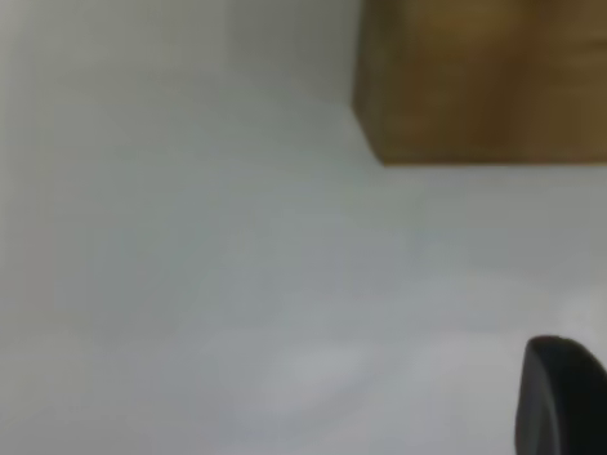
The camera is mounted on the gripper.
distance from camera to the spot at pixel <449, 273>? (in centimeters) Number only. 18.2
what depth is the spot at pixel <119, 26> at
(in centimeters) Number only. 14.8
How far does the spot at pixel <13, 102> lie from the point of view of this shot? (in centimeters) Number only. 15.3
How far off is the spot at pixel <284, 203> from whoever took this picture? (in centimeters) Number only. 16.9
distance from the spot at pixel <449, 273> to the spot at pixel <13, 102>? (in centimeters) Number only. 10.0
